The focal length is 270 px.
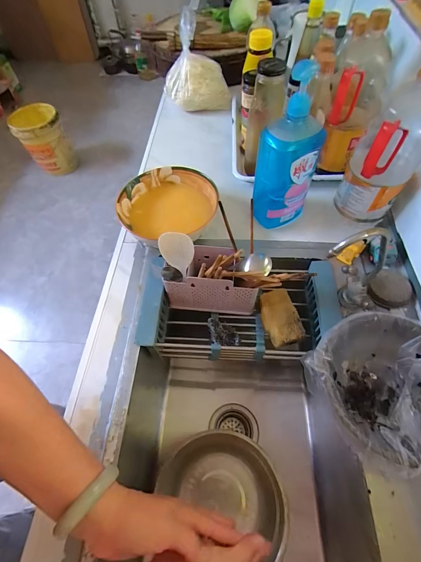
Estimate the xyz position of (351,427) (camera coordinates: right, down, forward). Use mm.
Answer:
(186, 193, 361)

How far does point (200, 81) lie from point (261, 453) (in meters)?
0.966

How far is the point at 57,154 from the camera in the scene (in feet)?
5.645

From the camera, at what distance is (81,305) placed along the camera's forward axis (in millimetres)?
1335

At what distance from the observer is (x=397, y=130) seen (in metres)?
0.436

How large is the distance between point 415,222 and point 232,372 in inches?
21.90

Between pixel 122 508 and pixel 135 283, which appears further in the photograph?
pixel 135 283

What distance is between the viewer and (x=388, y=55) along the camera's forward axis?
513 millimetres

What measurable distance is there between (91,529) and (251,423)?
1.400ft

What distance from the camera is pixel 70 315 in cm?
134.8

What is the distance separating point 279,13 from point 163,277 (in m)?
1.080

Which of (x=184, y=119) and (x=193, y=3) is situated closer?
(x=184, y=119)

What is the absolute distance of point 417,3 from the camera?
0.570 meters

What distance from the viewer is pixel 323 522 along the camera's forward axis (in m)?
0.514

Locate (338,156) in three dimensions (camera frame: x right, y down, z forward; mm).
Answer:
(295, -285, 628)

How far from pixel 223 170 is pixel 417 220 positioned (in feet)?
1.655

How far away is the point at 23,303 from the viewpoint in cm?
146.6

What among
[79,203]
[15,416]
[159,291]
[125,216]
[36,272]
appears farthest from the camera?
[79,203]

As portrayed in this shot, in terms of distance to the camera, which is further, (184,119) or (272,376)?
(184,119)

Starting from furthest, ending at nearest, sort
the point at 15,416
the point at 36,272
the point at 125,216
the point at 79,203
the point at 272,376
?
the point at 79,203, the point at 36,272, the point at 272,376, the point at 125,216, the point at 15,416

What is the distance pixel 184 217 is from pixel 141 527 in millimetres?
526

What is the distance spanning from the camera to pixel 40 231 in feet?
5.347

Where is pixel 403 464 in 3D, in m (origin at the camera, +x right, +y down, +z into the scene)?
(0.241, 0.229, 0.340)
